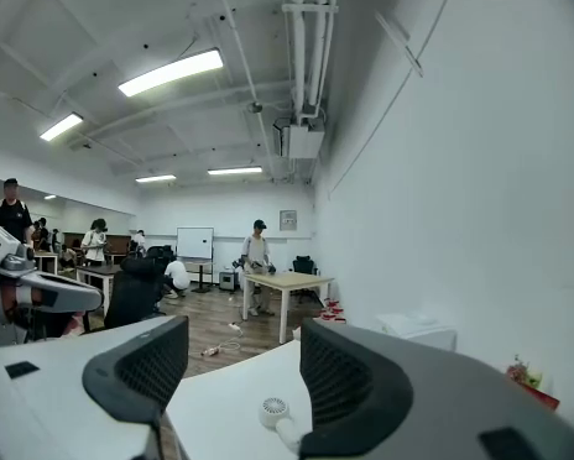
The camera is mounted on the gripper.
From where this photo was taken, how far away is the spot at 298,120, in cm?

239.9 cm.

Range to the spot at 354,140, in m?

2.032 m.

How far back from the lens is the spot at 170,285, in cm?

351.0 cm.

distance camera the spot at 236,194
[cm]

529.7 cm.

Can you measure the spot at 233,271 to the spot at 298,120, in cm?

415.2 cm.

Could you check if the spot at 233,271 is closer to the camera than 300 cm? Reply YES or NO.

NO.

